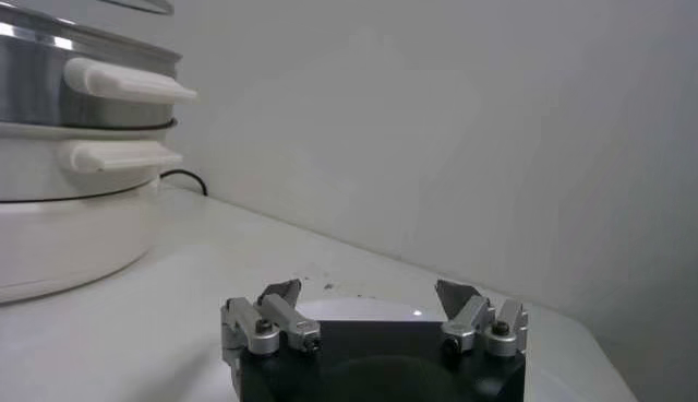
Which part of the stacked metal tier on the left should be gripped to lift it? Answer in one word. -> Handle
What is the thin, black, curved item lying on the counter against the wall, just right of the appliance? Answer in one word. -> Cable
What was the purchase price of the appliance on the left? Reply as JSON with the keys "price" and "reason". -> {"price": null, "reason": "The photo doesn't show what it cost, so I can't tell."}
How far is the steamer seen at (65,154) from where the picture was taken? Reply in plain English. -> The estimated depth of the steamer seen at (65,154) from the camera is 257 millimetres.
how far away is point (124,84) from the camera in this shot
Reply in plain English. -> From where the picture was taken, point (124,84) is about 244 millimetres away.
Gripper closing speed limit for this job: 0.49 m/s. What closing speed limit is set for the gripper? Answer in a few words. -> 0.49 m/s
